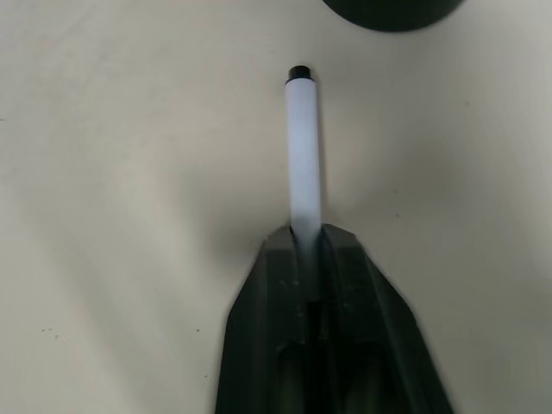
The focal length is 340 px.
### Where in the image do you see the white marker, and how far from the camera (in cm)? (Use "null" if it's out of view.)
(x=303, y=147), 10.2 centimeters

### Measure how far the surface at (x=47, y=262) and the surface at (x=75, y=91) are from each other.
5.7 centimeters.

